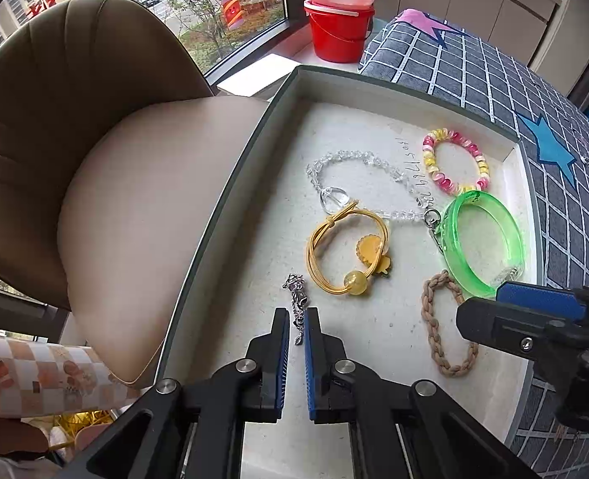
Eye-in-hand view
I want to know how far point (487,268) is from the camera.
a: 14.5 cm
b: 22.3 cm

a: 14.5 cm

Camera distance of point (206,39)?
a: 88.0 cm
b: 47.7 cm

a: 88.0 cm

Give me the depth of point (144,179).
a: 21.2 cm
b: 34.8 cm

b: 34.8 cm

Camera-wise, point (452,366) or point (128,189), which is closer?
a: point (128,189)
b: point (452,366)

b: point (452,366)

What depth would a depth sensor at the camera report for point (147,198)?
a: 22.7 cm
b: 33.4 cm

b: 33.4 cm

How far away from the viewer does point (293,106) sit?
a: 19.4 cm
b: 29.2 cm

a: 19.4 cm

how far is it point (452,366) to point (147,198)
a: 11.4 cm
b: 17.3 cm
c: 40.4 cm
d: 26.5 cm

c: 40.4 cm

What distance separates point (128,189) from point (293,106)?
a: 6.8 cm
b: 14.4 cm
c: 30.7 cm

c: 30.7 cm

